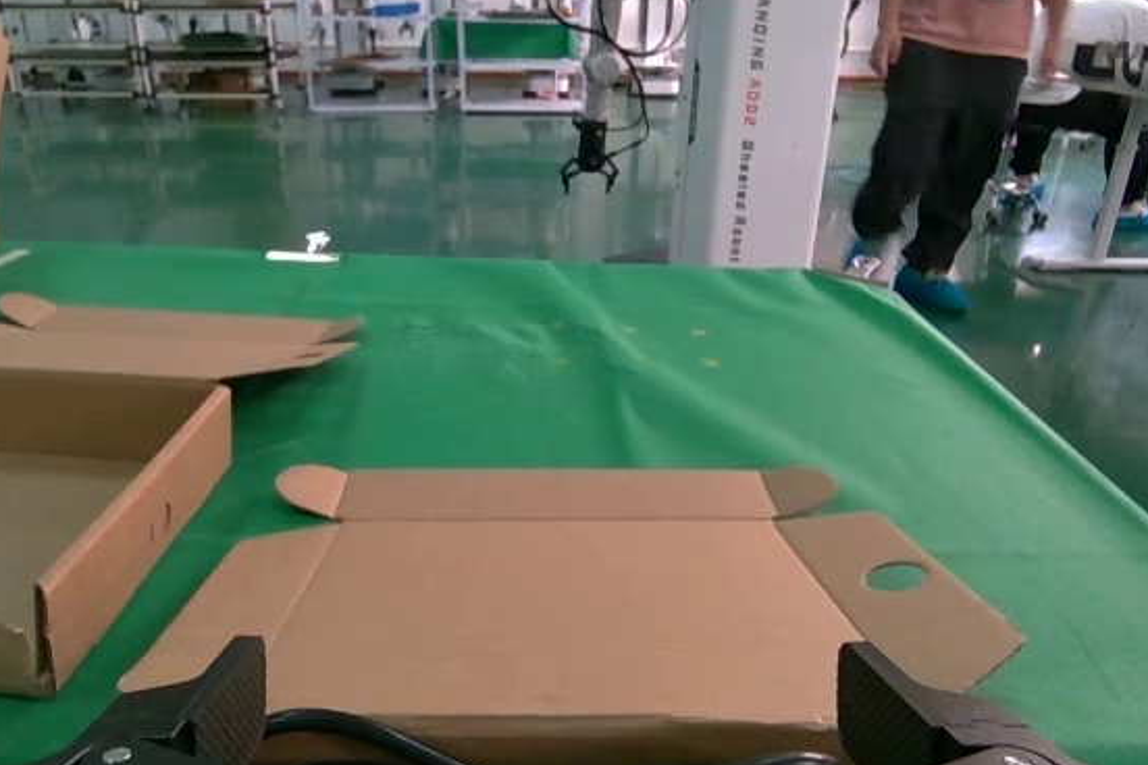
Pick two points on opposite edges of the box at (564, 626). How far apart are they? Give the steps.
Actual size ≈ 34.0 cm
Edges: (173, 625), (1014, 629)
Apparent size = sqrt((1014 - 173)^2 + (629 - 625)^2) = 841 px
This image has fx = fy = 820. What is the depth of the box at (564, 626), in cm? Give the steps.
Depth = focal length * actual size / apparent size = 820 * 34.0 / 841 = 33.2 cm
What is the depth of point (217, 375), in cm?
49.4
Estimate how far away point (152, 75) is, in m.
5.951
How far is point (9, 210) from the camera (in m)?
3.653
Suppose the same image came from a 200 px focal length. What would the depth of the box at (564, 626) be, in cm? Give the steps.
Depth = focal length * actual size / apparent size = 200 * 34.0 / 841 = 8.1 cm
